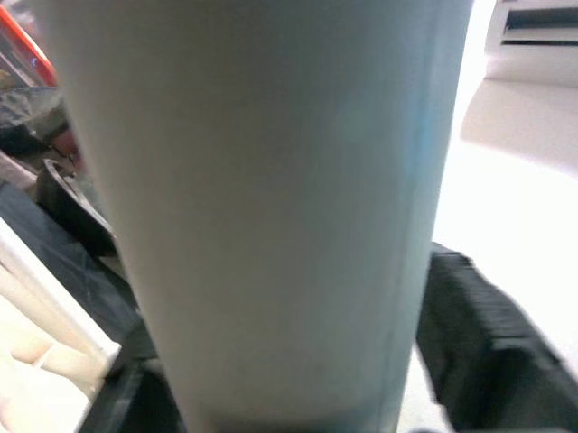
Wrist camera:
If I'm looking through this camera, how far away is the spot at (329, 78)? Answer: Roughly 4.2 centimetres
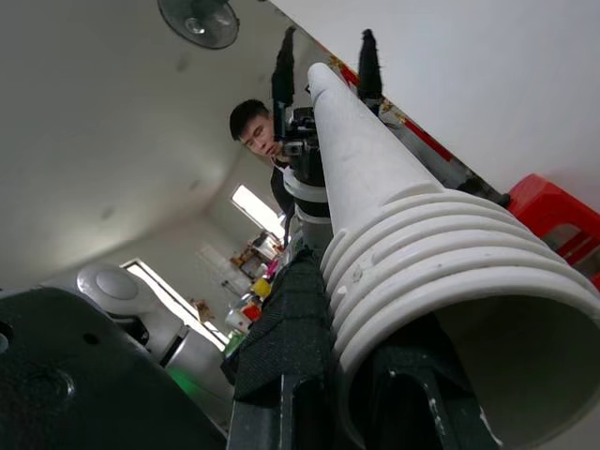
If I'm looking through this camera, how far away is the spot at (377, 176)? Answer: Roughly 10.1 centimetres
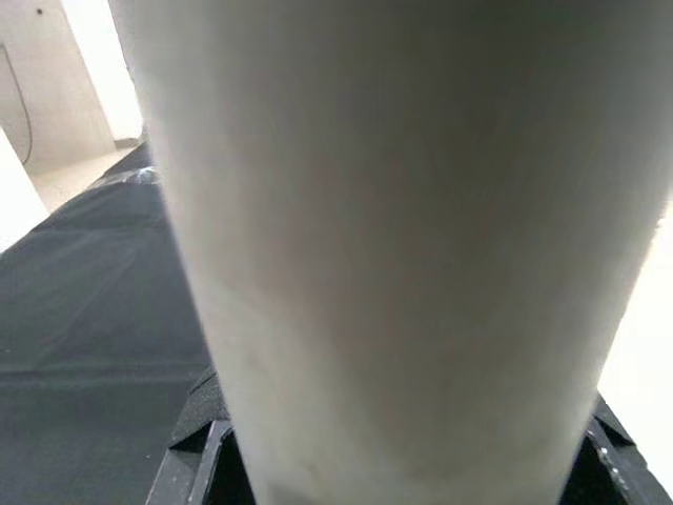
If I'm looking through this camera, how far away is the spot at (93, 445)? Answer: Roughly 22.9 centimetres
